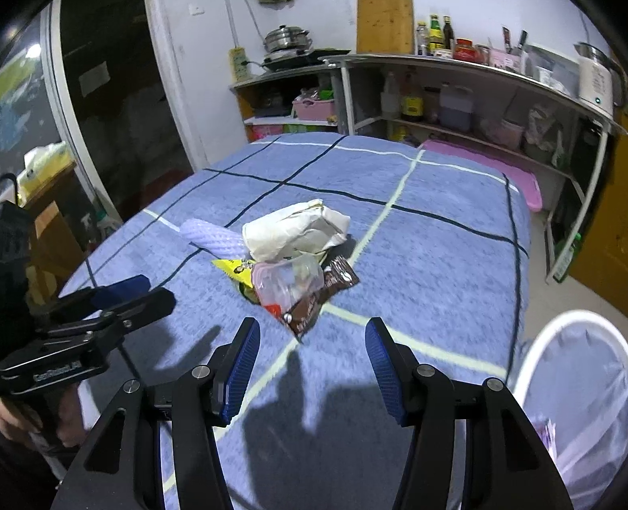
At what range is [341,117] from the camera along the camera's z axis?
872 millimetres

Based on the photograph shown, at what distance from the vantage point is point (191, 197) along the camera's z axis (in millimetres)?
345

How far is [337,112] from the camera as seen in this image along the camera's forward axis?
86.1 centimetres

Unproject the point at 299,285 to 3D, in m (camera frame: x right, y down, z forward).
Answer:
(-0.011, 0.022, 0.176)

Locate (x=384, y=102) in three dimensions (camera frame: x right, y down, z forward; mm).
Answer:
(326, -704, 944)

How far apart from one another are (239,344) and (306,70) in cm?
105.0

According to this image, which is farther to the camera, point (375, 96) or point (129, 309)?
point (375, 96)

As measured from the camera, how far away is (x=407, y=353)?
0.275ft

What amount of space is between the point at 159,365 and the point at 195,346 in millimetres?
38

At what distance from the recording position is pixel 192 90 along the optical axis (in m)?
0.960

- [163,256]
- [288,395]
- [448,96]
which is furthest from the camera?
[448,96]

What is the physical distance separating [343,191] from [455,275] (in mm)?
168

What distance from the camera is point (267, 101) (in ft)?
3.785

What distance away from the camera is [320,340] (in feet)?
0.525

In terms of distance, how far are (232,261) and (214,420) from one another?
5.62 inches

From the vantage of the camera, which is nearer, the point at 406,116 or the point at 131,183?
the point at 406,116

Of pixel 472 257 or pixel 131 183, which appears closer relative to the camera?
pixel 472 257

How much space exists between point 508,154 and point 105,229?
188.6 cm

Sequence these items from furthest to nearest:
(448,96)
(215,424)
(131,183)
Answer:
(131,183), (448,96), (215,424)

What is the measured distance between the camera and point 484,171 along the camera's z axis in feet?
0.986

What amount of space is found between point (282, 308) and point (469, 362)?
13.5 centimetres

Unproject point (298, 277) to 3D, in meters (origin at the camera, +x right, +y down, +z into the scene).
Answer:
(-0.011, 0.016, 0.177)

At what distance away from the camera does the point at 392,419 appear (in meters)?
0.114
